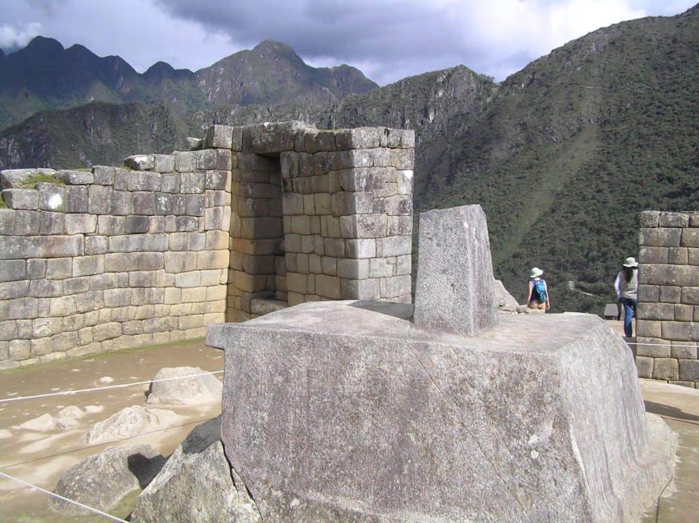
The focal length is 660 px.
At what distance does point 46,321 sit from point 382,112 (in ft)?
120

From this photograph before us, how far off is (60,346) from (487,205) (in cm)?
2435

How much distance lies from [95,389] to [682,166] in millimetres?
23508

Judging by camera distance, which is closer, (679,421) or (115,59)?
(679,421)

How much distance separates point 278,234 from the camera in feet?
31.0

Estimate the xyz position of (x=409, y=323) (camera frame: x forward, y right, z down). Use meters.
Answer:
(3.28, 0.30, 0.31)

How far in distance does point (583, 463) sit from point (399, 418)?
2.59 feet

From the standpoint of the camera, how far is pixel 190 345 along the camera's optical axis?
8.95 m

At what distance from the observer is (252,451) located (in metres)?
3.29

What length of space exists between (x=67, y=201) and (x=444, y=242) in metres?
6.14

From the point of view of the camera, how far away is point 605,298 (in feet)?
66.1

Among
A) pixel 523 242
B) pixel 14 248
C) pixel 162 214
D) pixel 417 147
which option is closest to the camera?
pixel 14 248

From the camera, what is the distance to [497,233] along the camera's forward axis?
27.7m

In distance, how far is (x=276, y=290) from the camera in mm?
9375

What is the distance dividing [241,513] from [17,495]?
182 centimetres

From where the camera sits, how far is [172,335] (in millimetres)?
9148

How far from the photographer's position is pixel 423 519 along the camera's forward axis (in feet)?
9.25

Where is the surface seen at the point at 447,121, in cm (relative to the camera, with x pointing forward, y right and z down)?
(4097, 610, -869)

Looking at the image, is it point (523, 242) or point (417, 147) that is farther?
point (417, 147)

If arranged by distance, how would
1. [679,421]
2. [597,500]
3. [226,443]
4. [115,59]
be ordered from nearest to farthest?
1. [597,500]
2. [226,443]
3. [679,421]
4. [115,59]

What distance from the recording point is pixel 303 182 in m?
8.24

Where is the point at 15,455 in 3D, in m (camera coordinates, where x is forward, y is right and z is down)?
(4.93, -2.50, 1.45)

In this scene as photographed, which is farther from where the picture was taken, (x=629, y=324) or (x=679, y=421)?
(x=629, y=324)
